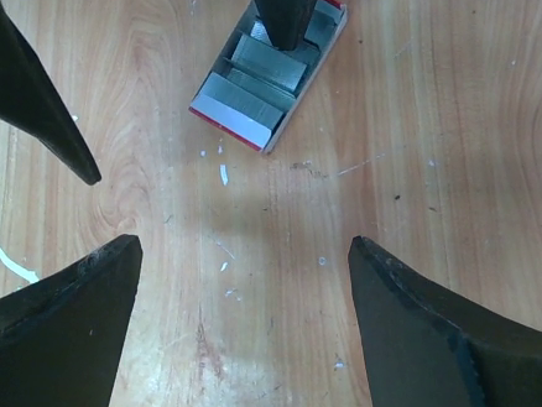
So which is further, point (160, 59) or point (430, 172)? Point (160, 59).
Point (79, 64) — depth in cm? About 22.4 centimeters.
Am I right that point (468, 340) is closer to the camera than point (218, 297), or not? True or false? true
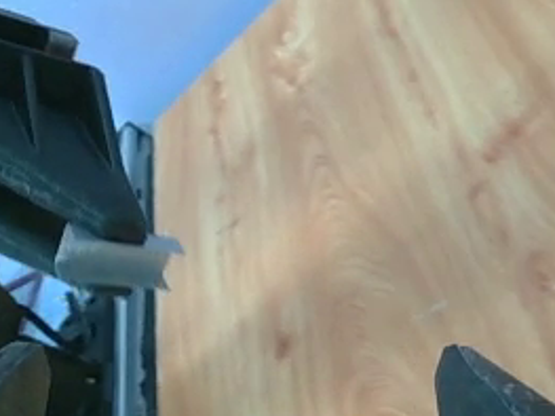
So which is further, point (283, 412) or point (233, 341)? Point (233, 341).
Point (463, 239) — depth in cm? About 40.9 centimeters.
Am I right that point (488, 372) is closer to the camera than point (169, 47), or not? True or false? true
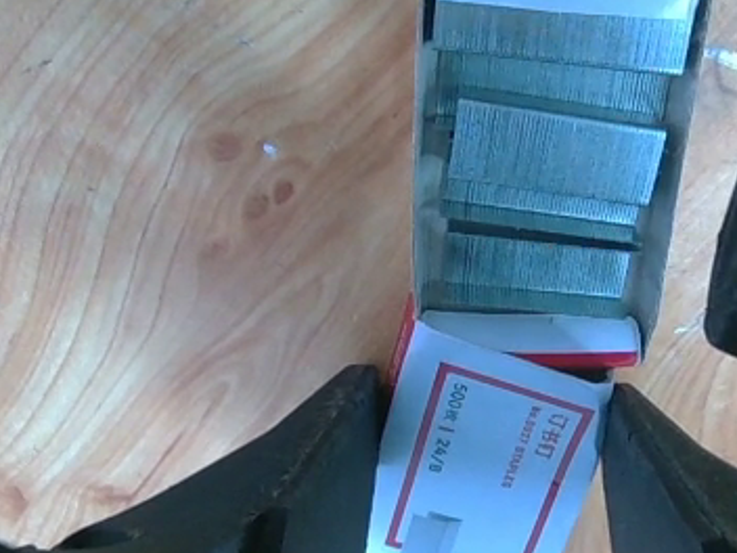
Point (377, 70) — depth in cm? About 12.7 centimeters.
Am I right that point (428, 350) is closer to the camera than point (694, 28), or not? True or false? false
